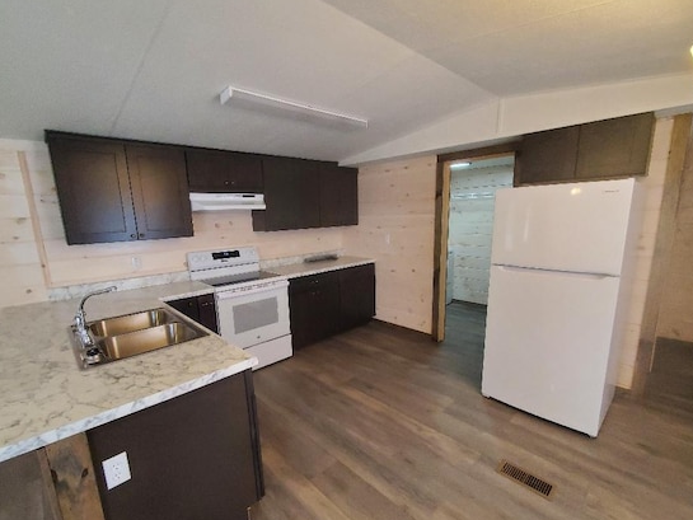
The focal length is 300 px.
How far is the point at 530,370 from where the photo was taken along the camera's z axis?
7.66 ft

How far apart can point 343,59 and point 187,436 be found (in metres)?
2.18

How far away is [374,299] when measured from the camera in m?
4.40

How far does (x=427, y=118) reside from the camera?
120 inches

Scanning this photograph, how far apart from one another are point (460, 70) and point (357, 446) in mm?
2709

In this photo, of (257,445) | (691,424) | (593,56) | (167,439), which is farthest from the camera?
(691,424)

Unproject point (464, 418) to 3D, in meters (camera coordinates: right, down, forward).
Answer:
(0.91, 1.24, 2.35)

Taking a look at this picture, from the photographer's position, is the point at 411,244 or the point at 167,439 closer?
the point at 167,439

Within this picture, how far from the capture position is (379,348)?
3.57 meters

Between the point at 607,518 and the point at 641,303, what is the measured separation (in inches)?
65.2

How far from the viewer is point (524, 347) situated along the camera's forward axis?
92.9 inches

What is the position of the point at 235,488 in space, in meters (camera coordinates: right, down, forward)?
(-0.55, 1.13, 1.44)

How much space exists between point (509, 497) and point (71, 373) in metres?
2.31

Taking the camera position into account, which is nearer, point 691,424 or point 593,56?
point 593,56

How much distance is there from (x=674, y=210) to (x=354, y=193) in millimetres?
3109

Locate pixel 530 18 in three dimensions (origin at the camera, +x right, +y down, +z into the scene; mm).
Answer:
(876, -1152, 1546)

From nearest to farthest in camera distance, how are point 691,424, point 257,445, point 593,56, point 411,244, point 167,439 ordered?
1. point 167,439
2. point 257,445
3. point 593,56
4. point 691,424
5. point 411,244

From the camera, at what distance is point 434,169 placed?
363cm

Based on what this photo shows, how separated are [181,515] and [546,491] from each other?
192 cm

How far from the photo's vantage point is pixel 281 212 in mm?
3536

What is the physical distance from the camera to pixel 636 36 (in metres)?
1.66

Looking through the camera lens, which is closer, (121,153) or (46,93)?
(46,93)

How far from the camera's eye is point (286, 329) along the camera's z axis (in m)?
3.31
